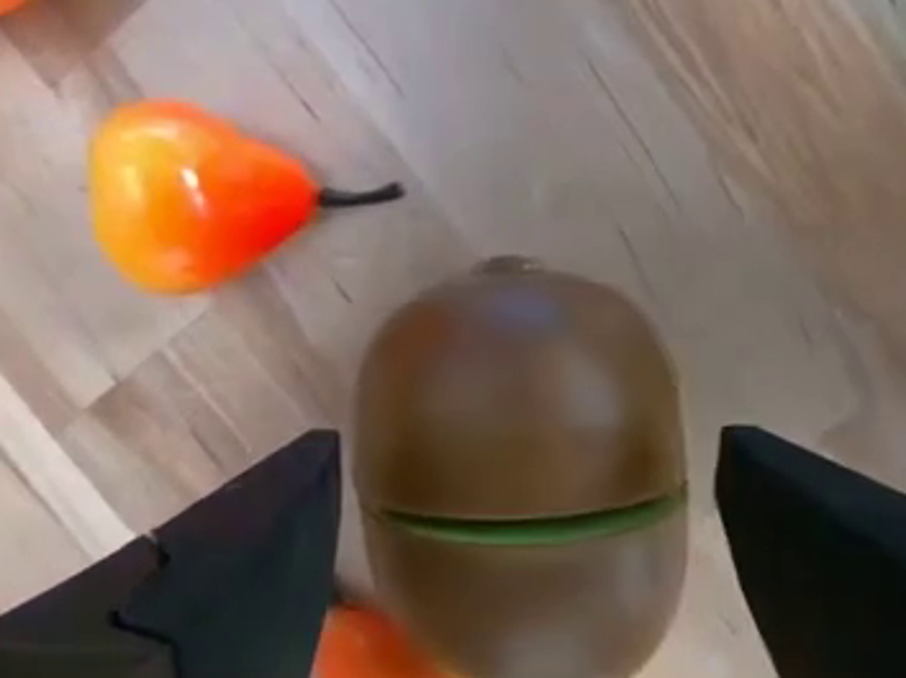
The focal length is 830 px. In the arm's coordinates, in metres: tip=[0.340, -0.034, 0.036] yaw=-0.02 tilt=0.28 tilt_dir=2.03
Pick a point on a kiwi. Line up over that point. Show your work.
Kiwi: pixel (517, 468)
Where the gripper would land: (546, 453)
Gap right in the image ≈ -0.004 m
Gap up in the image ≈ -0.002 m
Image right, in the arm's axes = (cos(yaw), sin(yaw)) = (cos(-0.02), sin(-0.02)) = (1.000, -0.020)
Image up, in the arm's axes = (-sin(yaw), cos(yaw)) = (0.020, 1.000)
Move = gap right * image right + gap up * image up = -0.004 * (1.000, -0.020) + (-0.002) * (0.020, 1.000) = (-0.004, -0.002) m
Target = tip + move = (0.340, -0.034) + (-0.004, -0.002) = (0.336, -0.036) m
Length of the move = sqrt((-0.004)^2 + (-0.002)^2) = 0.004 m
Already lined up (within 0.02 m)? 0.004 < 0.02, so yes
